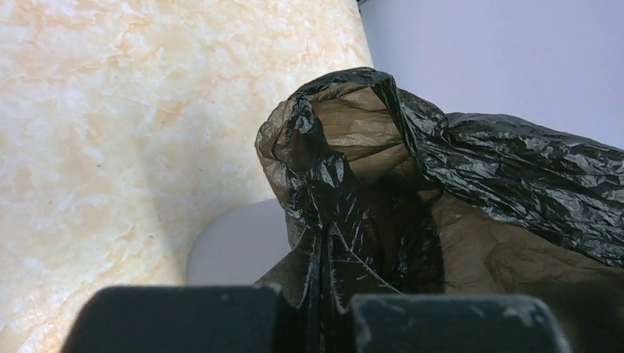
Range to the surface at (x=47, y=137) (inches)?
roughly 15.1 inches
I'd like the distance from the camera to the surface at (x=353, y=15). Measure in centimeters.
roughly 81.2 centimeters
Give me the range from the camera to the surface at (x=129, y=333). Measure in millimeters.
roughly 32 millimeters
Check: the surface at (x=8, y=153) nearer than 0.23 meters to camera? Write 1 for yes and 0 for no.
0
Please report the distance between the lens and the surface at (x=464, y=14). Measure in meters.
roughly 0.731 meters
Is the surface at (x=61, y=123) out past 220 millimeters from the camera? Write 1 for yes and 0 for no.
1
